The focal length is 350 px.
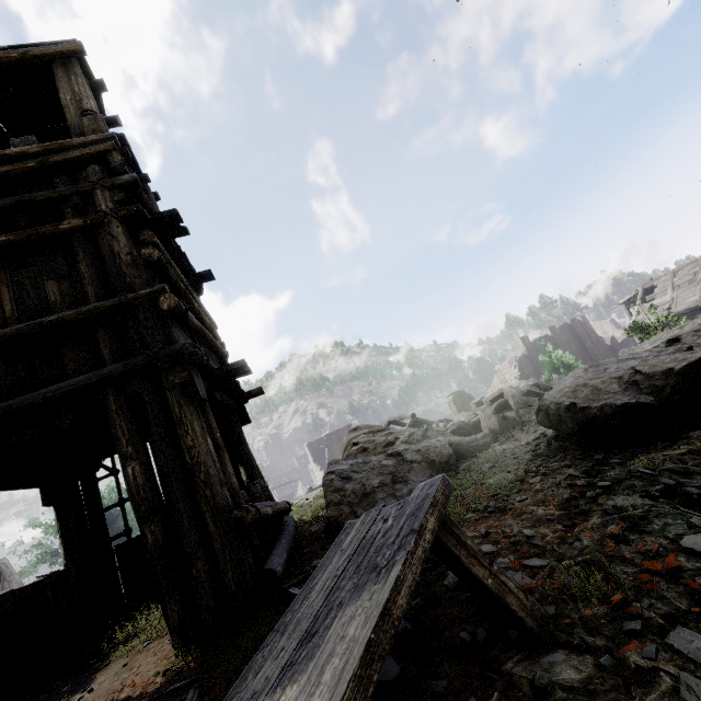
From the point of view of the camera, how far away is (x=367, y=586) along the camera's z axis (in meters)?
1.59

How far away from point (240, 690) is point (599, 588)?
6.84 feet

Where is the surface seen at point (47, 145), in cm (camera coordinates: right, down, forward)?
(-426, -289, 493)

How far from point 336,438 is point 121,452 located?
1738 inches

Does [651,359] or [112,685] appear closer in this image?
[112,685]

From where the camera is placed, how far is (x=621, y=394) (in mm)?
3885

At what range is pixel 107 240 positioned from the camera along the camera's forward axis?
4609 mm

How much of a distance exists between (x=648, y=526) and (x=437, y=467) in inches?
143

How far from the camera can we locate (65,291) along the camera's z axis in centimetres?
444

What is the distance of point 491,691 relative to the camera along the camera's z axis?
5.12 ft

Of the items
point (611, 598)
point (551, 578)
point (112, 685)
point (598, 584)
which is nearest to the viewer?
point (611, 598)

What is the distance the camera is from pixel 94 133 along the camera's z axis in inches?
209

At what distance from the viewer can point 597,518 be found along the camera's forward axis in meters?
2.61

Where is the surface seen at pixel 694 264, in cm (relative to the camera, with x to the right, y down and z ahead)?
(2730, -682, 2778)

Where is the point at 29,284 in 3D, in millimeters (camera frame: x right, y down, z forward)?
(-4045, -834, 4410)

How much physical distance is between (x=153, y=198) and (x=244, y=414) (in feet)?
18.2

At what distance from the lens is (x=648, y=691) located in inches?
53.0

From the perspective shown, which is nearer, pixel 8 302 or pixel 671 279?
pixel 8 302

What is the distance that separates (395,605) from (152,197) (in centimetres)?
959

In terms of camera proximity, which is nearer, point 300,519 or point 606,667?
point 606,667

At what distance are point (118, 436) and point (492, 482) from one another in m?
4.32

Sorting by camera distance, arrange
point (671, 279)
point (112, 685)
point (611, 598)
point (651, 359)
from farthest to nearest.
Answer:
point (671, 279), point (651, 359), point (112, 685), point (611, 598)

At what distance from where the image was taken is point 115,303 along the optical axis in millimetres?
4270
